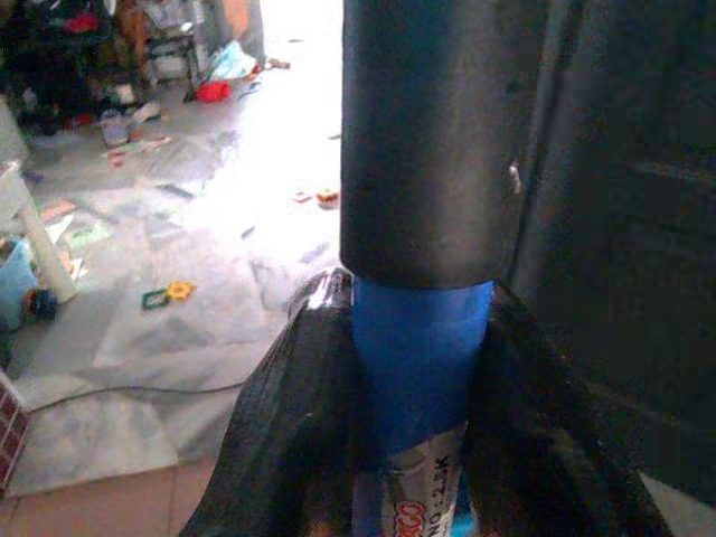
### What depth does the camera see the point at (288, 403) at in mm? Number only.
59

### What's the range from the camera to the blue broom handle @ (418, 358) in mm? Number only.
65

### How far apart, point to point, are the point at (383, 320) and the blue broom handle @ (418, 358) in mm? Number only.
8

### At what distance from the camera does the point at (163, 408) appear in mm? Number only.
1057

